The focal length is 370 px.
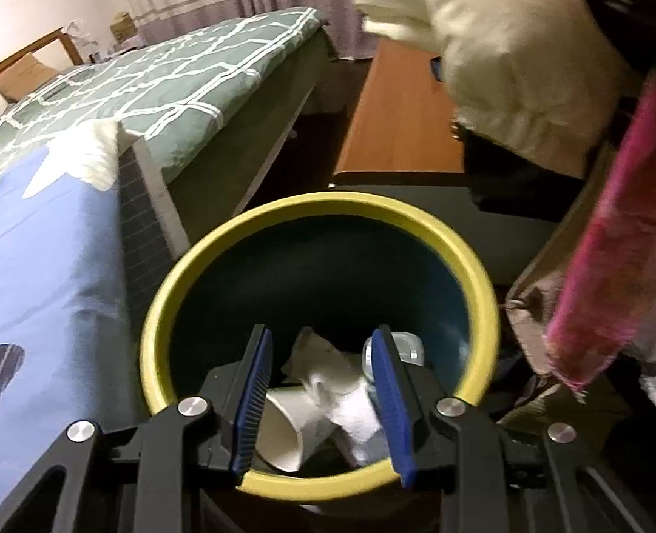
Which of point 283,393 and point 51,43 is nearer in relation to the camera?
point 283,393

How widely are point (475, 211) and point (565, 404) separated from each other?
0.953 feet

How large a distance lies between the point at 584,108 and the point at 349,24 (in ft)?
9.052

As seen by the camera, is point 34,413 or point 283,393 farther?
point 283,393

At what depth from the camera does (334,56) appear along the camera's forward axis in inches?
77.27

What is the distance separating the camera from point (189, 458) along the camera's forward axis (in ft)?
0.215

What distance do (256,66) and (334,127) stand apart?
0.954m

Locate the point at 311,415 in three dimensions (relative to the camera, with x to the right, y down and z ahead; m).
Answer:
(-0.014, 0.130, 0.306)

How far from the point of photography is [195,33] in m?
1.803

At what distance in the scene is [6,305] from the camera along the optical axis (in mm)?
211

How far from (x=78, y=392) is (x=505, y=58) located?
0.267m

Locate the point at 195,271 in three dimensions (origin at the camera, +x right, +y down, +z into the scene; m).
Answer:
(-0.104, 0.005, 0.281)

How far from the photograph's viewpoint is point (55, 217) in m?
0.279

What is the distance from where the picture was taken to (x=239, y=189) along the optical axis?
1.104 m

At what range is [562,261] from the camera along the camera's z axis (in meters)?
0.198

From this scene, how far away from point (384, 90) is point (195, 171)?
0.503 metres

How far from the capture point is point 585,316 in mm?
138

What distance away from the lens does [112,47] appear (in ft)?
8.510

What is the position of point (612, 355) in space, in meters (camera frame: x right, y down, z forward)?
(0.131, 0.043, 0.131)

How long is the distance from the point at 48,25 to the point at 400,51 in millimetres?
2929

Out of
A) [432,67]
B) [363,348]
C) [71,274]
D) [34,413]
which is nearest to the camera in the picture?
[34,413]

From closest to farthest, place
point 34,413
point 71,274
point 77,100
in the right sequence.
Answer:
point 34,413 → point 71,274 → point 77,100

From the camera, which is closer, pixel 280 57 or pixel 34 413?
pixel 34 413
